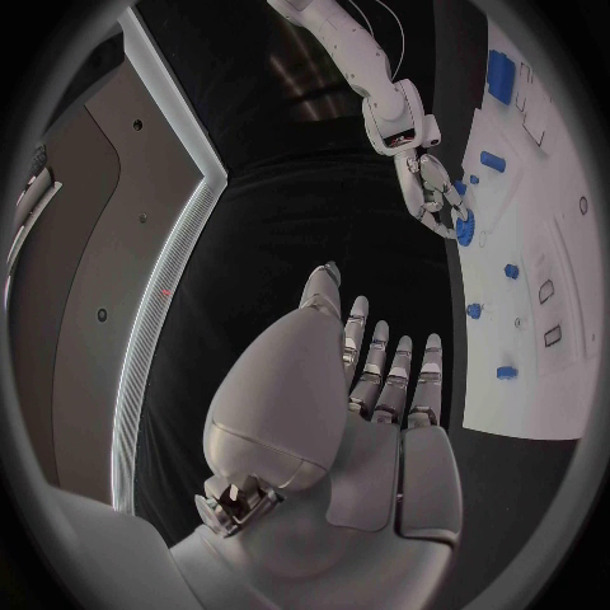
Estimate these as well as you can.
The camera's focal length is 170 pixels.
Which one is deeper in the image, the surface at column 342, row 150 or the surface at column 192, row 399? the surface at column 342, row 150
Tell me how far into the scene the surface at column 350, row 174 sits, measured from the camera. approx. 84.6 cm
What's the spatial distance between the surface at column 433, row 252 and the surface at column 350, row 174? approx. 57.0 cm
